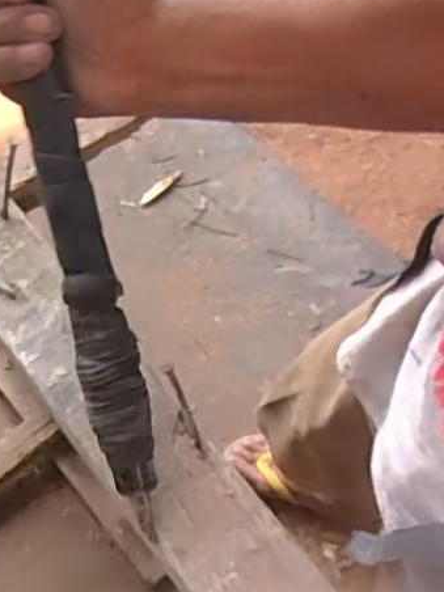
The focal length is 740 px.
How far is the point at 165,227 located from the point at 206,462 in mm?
1060

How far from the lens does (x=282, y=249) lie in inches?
56.44

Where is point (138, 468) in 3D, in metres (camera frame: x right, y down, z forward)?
(-0.042, 0.082, 0.367)

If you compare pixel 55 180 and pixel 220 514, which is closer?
pixel 55 180

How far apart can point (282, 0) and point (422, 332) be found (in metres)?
0.222

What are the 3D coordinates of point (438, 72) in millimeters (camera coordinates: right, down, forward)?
(106, -112, 379)

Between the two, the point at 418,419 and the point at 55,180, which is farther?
the point at 418,419

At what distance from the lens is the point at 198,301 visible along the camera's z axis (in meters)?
1.378

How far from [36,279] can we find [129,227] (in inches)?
39.74

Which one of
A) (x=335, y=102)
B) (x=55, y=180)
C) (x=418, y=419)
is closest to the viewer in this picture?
(x=55, y=180)

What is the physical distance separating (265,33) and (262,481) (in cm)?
97.0

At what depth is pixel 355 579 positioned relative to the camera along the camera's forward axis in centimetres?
119.6

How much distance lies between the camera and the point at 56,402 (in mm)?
408

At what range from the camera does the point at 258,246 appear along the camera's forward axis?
56.52 inches

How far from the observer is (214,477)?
39.8 centimetres

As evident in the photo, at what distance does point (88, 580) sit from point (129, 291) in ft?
1.594

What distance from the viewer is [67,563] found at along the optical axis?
3.759ft

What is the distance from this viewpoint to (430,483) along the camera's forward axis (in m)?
0.449

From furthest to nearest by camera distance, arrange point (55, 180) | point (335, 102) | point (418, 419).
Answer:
1. point (418, 419)
2. point (335, 102)
3. point (55, 180)

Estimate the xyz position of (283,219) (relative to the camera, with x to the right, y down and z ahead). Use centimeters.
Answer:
(11.5, -15.0, 145.5)

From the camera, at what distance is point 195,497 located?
392mm

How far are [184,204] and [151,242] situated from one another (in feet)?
0.332
